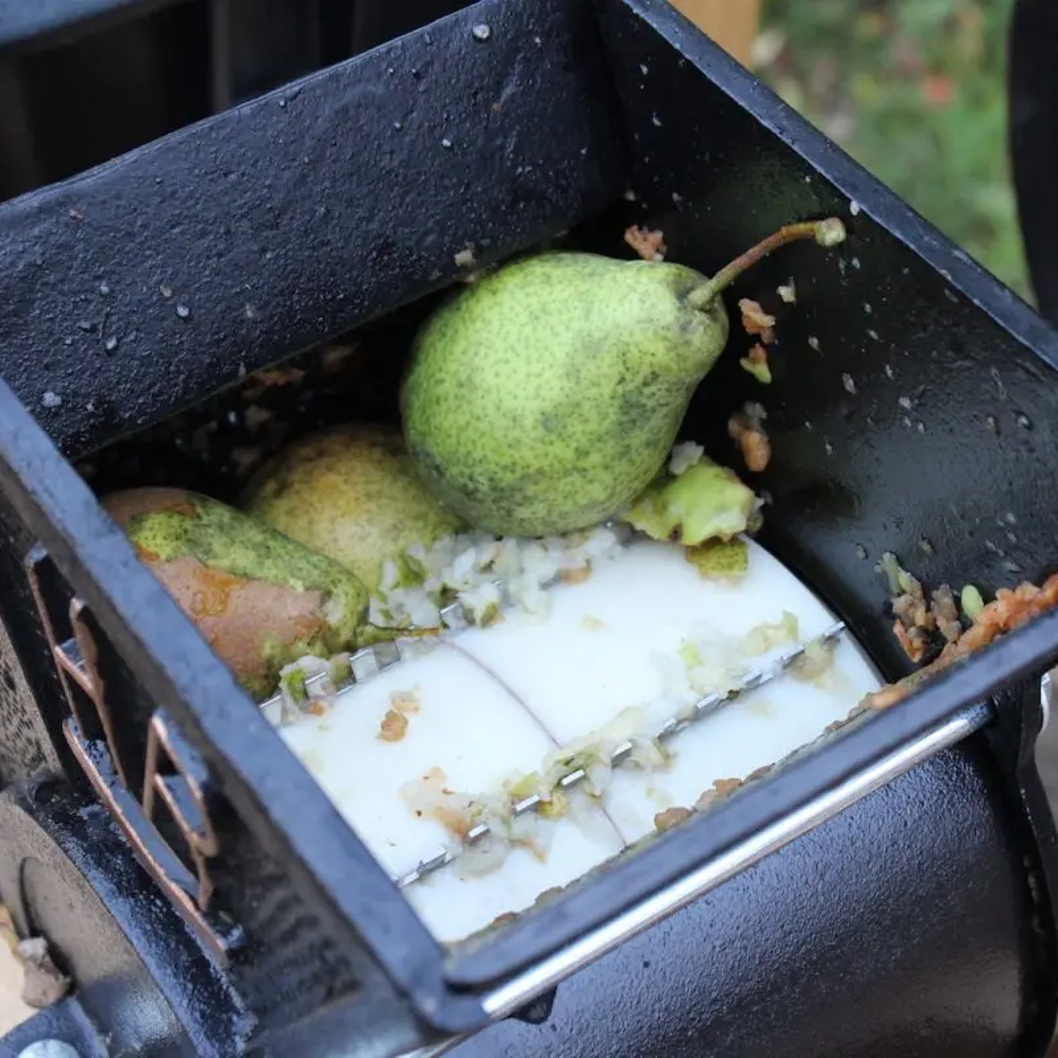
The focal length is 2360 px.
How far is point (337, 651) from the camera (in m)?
0.613
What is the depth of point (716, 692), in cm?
59.6
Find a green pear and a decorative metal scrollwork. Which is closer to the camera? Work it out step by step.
Green pear: pixel (565, 381), depth ≈ 59.9 cm
Decorative metal scrollwork: pixel (164, 773), depth ≈ 50.5 cm
Compare the depths: 50.5 < 59.9
Answer: decorative metal scrollwork
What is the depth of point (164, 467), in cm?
65.4
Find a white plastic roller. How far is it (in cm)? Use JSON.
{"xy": [557, 713], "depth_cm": 59.3}
